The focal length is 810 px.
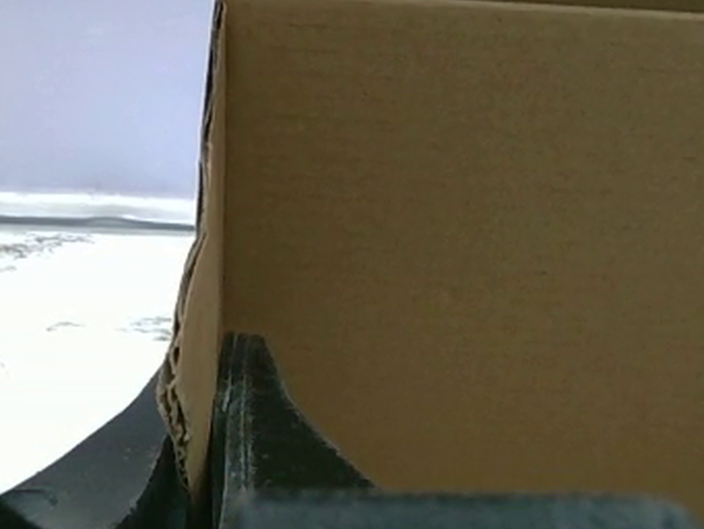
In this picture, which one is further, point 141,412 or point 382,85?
point 382,85

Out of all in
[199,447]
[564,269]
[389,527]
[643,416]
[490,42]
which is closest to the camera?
[389,527]

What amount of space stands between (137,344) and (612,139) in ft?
0.980

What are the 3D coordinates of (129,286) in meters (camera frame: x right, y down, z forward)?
(-0.121, 0.012, 0.427)

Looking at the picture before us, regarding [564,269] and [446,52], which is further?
[564,269]

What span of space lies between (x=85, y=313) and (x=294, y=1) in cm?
32.2

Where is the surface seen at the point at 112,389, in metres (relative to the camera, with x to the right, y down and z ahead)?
(-0.111, 0.058, 0.366)

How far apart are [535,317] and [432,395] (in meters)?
0.027

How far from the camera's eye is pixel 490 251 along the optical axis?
0.495 ft

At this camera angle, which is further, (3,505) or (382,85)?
(382,85)

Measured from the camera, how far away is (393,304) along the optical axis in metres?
0.155

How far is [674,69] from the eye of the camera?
13.4 cm

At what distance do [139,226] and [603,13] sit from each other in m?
0.387

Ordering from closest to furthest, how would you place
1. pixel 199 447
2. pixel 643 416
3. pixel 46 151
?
pixel 199 447, pixel 643 416, pixel 46 151

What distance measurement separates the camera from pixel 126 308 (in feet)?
1.349

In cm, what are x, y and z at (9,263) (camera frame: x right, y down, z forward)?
(-18.9, -0.1, 42.9)

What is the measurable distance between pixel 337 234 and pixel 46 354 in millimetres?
279

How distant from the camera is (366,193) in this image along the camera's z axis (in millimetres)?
140

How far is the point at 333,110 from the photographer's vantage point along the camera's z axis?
0.425 feet

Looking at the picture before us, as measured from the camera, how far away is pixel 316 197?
139 millimetres

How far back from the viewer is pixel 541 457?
186mm

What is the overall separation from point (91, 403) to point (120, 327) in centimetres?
5.3

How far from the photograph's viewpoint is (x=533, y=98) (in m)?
0.134
